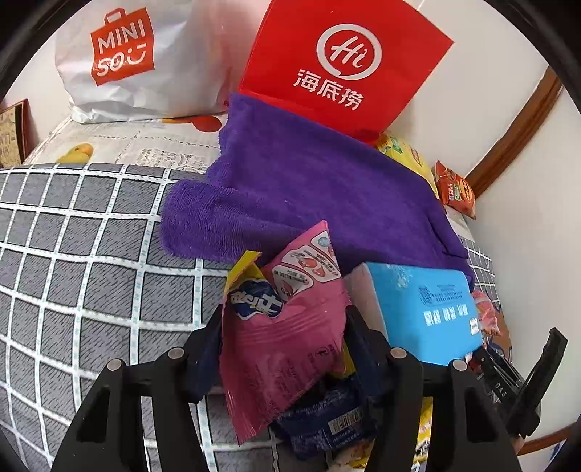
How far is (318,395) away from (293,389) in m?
0.026

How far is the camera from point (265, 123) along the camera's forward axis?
0.799ft

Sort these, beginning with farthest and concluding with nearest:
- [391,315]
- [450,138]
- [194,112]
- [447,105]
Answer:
[450,138], [447,105], [194,112], [391,315]

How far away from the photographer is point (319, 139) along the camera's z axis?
278mm

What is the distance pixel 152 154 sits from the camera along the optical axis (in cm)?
18.3

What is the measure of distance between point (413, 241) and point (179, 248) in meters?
0.271

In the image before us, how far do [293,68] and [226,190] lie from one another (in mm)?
210

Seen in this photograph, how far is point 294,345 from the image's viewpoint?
0.306 ft

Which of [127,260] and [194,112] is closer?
[127,260]

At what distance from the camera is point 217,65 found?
19.9 centimetres

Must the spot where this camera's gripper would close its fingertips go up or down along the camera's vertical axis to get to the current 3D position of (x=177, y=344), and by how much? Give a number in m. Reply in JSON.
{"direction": "down", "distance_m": 0.021}

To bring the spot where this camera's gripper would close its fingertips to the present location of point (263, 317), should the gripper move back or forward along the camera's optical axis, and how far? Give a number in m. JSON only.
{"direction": "back", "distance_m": 0.028}

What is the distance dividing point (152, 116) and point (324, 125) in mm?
238

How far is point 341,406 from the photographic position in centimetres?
10.3

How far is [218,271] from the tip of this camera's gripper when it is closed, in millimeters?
56

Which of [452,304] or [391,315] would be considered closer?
[391,315]

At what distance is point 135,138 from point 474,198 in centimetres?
76.1

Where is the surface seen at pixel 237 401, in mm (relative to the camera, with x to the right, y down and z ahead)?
(-24, 73, 91)

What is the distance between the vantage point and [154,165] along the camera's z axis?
17.7 cm

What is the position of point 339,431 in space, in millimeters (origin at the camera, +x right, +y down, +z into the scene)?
(32, 106, 99)

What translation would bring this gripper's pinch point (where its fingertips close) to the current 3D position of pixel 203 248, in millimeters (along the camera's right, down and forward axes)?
(-54, -37, 9)

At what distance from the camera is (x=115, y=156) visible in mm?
165

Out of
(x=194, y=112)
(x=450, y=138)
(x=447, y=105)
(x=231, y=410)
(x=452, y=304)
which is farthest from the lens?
(x=450, y=138)

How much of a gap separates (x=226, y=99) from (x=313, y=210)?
8.47 inches

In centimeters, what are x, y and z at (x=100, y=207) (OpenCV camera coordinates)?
(-15.0, -3.6, 13.2)

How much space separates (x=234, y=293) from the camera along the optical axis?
4.45 inches

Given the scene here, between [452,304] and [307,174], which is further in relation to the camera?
[307,174]
